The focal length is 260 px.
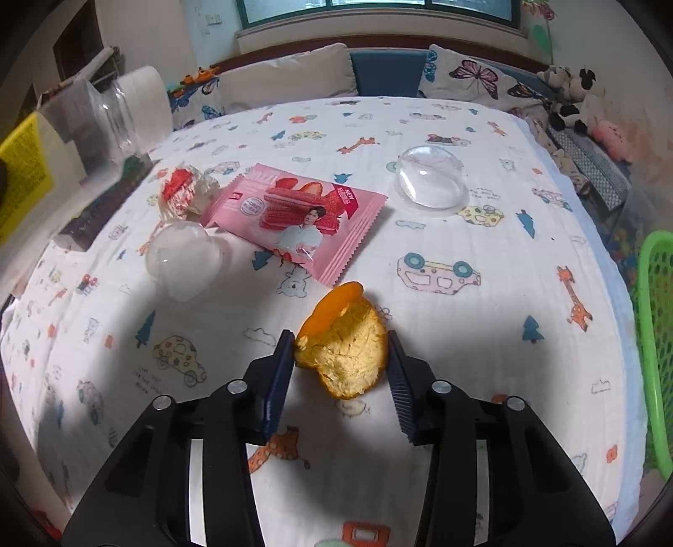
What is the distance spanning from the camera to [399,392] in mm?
88

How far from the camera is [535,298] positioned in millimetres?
130

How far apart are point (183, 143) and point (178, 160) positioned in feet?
0.310

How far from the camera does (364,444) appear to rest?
100 millimetres

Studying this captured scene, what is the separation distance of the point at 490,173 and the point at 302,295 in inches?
8.46

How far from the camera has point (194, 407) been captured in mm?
69

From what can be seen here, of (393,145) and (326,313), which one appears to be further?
(393,145)

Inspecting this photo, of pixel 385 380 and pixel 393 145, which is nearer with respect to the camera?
pixel 385 380

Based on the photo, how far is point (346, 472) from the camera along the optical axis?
92 mm

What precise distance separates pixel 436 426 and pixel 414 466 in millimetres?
50

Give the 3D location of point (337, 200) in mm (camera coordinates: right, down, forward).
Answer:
(-1, -47, 169)

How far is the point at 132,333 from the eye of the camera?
14.8 centimetres

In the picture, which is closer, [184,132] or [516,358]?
[516,358]

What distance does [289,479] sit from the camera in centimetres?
9.1

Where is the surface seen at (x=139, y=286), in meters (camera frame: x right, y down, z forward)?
(-0.172, 0.013, 0.177)

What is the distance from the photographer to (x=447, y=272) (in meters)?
0.151

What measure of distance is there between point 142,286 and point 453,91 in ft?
3.611
